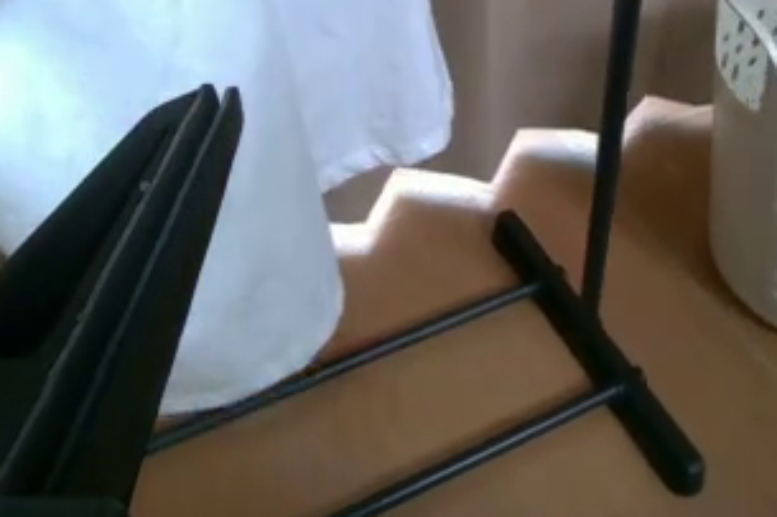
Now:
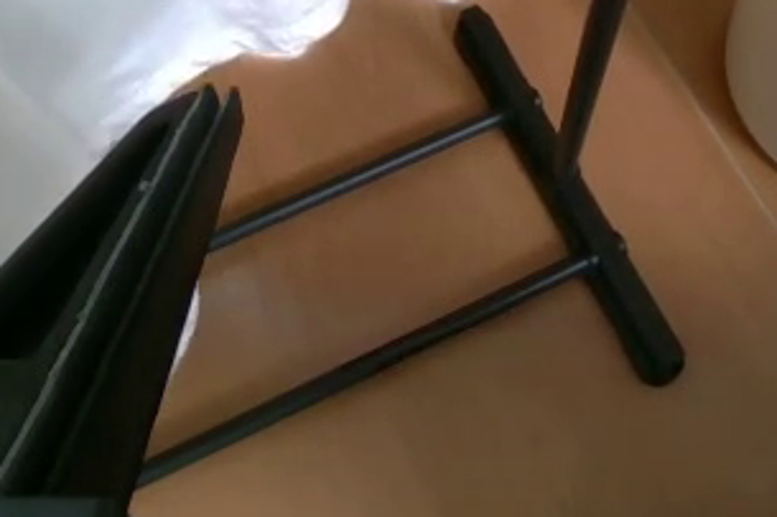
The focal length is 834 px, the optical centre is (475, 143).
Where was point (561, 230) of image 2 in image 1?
[588, 370]
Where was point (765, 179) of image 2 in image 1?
[753, 329]
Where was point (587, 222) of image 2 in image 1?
[609, 357]
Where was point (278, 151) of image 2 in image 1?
[352, 321]
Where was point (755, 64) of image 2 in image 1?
[728, 229]
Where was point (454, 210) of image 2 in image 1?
[499, 359]
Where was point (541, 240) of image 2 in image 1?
[571, 381]
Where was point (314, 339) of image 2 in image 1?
[386, 463]
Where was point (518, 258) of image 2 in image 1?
[552, 395]
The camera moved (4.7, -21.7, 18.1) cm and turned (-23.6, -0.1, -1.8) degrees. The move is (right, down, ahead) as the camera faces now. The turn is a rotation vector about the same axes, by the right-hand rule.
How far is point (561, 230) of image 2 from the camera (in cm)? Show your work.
Match in image 1: (588, 370)
Lens distortion: small
Without the rotation = (588, 370) rotated by (23.6, 0.1, 1.8) degrees = (585, 24)
Disparity in y = 24 - 230 = -206 px
Pixels from centre = 24 - 143 = -119 px
Depth = (focal length · move down - pixels from centre · move ahead) / disparity = (834 · (-21.7) - (-119) · 18.1) / (-206) = (-18097.8 - (-2153.9)) / (-206) = -15943.9 / (-206) = 77.4 cm
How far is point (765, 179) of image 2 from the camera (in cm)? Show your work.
Match in image 1: (753, 329)
Lens distortion: small
Without the rotation = (753, 329) rotated by (23.6, 0.1, 1.8) degrees = (752, -11)
Disparity in y = -11 - 179 = -190 px
Pixels from centre = -11 - 143 = -154 px
Depth = (focal length · move down - pixels from centre · move ahead) / disparity = (834 · (-21.7) - (-154) · 18.1) / (-190) = (-18097.8 - (-2787.4)) / (-190) = -15310.4 / (-190) = 80.6 cm
